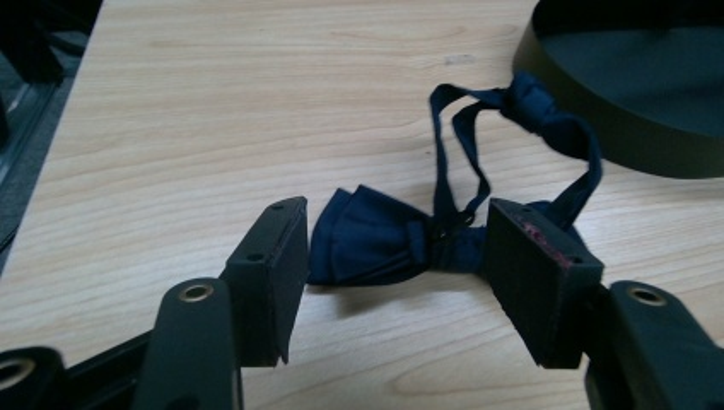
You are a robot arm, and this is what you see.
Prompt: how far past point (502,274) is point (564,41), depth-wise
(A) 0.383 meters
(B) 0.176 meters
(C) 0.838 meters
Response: (B) 0.176 meters

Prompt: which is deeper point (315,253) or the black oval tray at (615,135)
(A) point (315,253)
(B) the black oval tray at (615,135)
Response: (B) the black oval tray at (615,135)

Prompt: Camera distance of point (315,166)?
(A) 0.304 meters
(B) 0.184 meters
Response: (B) 0.184 meters

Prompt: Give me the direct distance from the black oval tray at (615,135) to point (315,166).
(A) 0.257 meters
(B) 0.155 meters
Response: (B) 0.155 meters

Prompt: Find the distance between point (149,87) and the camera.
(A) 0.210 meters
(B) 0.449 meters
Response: (A) 0.210 meters

